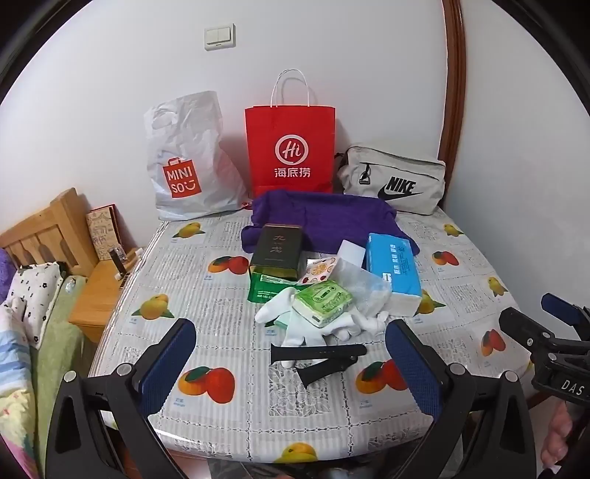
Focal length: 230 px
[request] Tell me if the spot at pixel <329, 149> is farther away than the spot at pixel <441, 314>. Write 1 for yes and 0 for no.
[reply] 1
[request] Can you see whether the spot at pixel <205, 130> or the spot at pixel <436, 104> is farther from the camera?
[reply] The spot at pixel <436, 104>.
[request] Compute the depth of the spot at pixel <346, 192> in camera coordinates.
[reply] 65.8 cm.
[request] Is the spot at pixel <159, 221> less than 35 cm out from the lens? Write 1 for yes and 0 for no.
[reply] 0
